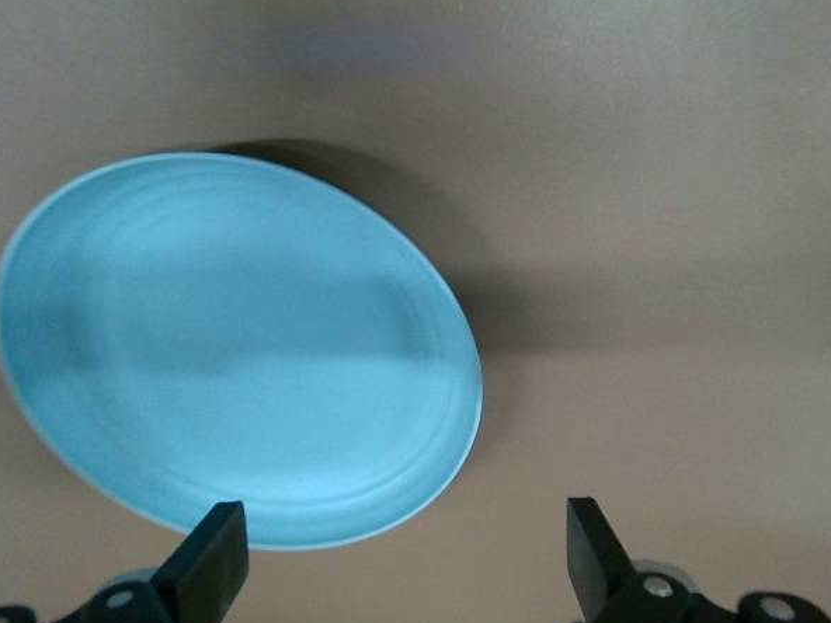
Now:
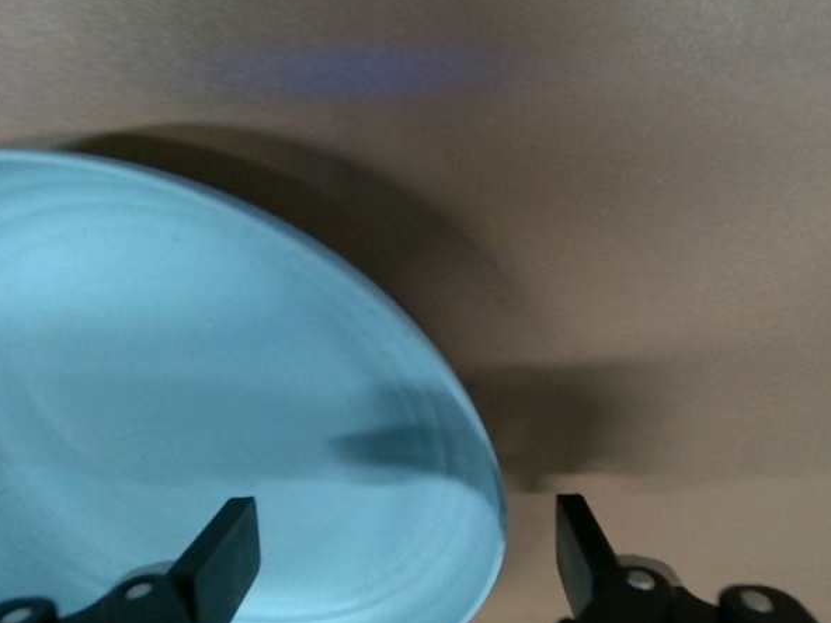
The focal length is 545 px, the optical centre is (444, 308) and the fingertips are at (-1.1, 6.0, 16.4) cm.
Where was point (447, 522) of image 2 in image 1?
[438, 414]
